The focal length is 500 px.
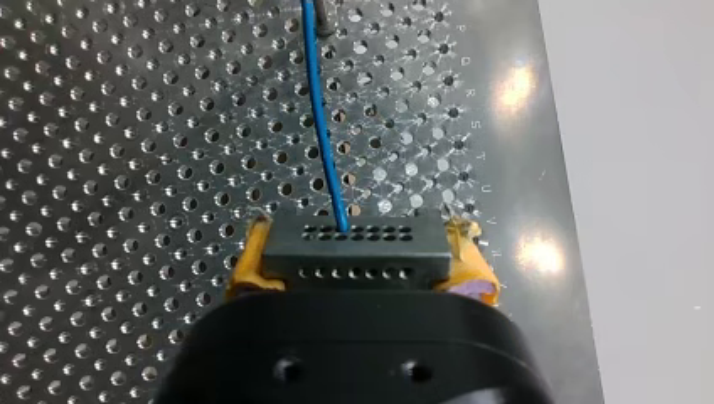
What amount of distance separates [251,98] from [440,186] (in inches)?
5.21

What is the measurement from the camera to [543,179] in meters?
0.32

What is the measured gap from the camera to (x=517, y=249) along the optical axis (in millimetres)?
314

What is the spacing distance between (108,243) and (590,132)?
317 millimetres

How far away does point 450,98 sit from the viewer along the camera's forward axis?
321mm

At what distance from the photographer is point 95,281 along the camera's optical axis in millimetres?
320

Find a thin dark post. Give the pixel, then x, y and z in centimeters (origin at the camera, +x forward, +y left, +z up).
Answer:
(325, 24), at (32.0, 1.9, 11.6)

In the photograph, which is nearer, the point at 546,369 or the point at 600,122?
the point at 546,369

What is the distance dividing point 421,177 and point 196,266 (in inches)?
6.05

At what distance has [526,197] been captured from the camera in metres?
0.32

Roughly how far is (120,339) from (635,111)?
0.36 metres

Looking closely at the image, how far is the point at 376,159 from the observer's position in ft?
1.05

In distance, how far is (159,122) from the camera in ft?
1.06

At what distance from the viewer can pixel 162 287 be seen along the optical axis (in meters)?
0.32

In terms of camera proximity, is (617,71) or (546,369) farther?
(617,71)

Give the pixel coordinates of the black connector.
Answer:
(354,253)

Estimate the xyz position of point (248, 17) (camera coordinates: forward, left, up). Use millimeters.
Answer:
(325, 69, 122)

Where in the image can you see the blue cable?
(325, 143)

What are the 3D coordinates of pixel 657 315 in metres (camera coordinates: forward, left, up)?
(0.327, -0.195, -0.070)
